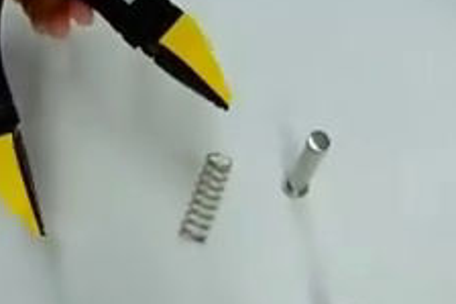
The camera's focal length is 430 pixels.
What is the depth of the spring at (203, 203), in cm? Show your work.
True size ≈ 5.3 cm
Edges: (191, 237), (222, 155)
Size in pixels = √((222 − 191)² + (237 − 155)²) = 88 px
Distance from the camera = focal length × true size ÷ size in pixels = 430 × 5.3 ÷ 88 = 25.9 cm
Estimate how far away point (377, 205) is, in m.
0.26
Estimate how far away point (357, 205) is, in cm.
25.5
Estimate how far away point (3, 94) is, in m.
0.17
